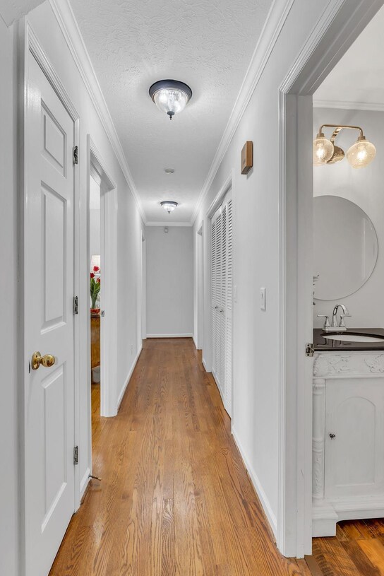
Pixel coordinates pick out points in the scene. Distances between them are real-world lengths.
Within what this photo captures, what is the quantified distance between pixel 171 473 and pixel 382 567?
47.3 inches

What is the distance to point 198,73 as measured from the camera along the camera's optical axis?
2.18 metres

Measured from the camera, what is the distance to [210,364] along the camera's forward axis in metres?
4.84

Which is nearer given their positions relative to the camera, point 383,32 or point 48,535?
point 48,535

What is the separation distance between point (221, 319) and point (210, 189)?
162 centimetres

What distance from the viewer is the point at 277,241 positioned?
165 centimetres

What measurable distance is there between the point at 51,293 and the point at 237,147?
1834mm

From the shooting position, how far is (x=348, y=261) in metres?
2.50

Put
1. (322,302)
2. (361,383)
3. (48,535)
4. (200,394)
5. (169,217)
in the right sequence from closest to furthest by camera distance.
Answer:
(48,535), (361,383), (322,302), (200,394), (169,217)

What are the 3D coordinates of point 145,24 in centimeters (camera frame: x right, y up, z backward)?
(-22, 123, -175)

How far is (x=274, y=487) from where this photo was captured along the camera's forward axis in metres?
1.70

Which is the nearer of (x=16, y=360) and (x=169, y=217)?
(x=16, y=360)

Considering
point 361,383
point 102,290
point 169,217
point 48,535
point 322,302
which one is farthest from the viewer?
point 169,217

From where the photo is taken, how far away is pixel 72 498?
1837 mm

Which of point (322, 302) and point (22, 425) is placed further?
point (322, 302)

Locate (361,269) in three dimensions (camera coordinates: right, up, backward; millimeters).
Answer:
(1152, 124, -2496)

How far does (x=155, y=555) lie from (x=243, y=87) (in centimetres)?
253

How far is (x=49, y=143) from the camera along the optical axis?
150cm

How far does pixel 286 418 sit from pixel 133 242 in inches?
144

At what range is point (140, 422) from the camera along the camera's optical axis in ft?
10.2

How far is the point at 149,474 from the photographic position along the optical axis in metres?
2.27

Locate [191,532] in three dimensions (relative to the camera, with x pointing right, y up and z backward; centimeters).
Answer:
(0, -115, -173)

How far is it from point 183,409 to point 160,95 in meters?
2.57
